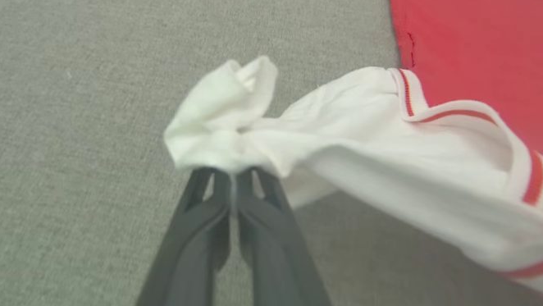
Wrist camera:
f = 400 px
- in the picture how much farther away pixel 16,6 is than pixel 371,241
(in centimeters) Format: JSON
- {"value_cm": 7.1}
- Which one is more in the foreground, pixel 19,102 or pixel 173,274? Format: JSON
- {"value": "pixel 173,274"}
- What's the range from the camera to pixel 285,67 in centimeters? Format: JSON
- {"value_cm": 23.7}
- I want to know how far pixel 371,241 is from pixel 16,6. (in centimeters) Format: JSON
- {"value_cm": 26.2}
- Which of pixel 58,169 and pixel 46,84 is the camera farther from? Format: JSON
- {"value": "pixel 46,84"}
